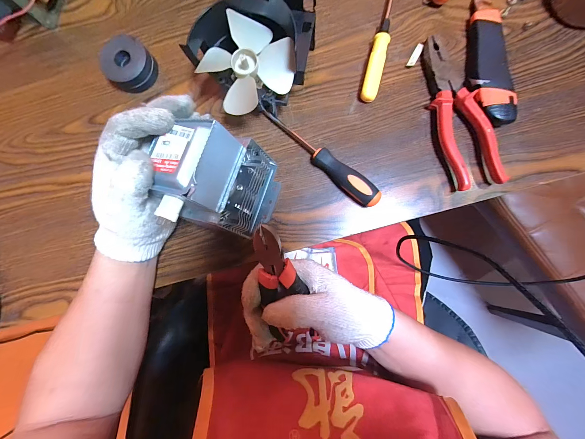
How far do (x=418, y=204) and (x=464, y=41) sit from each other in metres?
0.214

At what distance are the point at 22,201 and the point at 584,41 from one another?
29.94 inches

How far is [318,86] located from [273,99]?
0.076m

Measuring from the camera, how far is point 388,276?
52.2 cm

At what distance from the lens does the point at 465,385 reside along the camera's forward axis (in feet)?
0.903

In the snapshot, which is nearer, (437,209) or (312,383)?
(312,383)

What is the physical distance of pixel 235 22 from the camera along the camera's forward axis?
10.67 inches

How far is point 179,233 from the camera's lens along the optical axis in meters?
0.338

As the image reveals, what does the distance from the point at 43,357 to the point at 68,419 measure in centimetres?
7.0

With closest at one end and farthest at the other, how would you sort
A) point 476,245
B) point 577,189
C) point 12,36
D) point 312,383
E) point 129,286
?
point 312,383, point 129,286, point 12,36, point 577,189, point 476,245

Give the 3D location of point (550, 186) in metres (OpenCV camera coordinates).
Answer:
(0.681, -0.087, 0.680)

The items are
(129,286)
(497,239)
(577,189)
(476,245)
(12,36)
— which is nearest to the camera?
(129,286)

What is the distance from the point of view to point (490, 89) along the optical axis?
305 mm

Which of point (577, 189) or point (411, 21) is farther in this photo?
point (577, 189)

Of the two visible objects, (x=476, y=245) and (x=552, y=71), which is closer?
(x=552, y=71)

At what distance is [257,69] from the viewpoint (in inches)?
11.06

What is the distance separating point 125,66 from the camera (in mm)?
325

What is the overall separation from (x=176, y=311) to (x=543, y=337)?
3.241 ft

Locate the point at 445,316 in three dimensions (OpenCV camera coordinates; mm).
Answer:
(332, 210, 558)

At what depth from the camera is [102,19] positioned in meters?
0.351

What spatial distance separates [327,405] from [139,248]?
243mm

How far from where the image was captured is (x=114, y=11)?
0.352 m

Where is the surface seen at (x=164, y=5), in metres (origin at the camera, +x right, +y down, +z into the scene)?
(-0.174, -0.291, 0.349)
